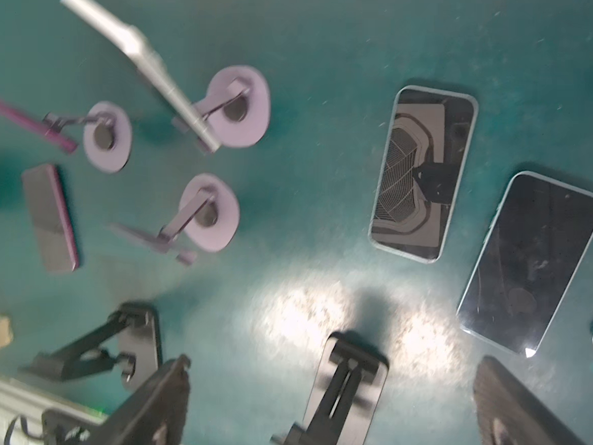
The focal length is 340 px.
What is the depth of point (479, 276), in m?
0.32
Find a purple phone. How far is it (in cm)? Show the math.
Location: (51, 216)
Opposite edges: (38, 166), (62, 272)
Apparent size = √((62 - 38)² + (272 - 166)²) = 109 px
True size ≈ 15.5 cm
Depth = focal length · true size / apparent size = 340 · 15.5 / 109 = 48.3 cm
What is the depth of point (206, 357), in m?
0.44
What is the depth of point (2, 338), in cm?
56.5
